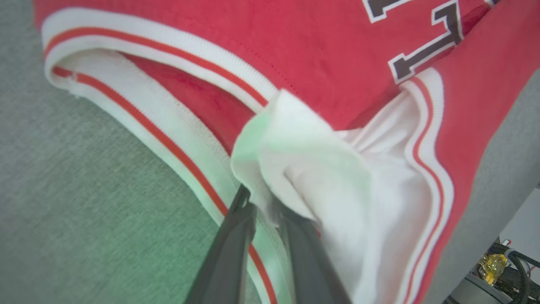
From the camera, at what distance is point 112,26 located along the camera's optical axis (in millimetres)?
65

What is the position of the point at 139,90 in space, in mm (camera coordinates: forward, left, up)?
(79, 50, 22)

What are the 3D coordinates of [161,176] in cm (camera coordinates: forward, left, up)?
(8.9, 4.7, -1.3)

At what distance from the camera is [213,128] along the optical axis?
0.089m

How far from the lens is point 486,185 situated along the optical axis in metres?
0.137

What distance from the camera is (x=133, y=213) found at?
3.47 inches

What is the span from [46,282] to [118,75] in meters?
0.095

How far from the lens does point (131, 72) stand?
77 millimetres

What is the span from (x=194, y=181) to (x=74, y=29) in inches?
2.64

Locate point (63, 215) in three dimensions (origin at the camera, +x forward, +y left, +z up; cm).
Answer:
(8.2, 8.6, -2.8)

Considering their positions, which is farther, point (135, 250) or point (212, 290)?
point (135, 250)

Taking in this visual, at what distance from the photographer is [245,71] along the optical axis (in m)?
0.084

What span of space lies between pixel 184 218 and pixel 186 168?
0.079 feet

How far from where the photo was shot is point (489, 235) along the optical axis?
0.152 m

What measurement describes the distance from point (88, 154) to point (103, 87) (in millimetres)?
29

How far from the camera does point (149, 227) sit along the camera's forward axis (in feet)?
0.297

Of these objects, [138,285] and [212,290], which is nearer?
[212,290]

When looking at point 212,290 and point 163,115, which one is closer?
point 212,290

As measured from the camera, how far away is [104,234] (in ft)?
0.283

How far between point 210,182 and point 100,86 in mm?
56

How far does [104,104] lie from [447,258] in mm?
221
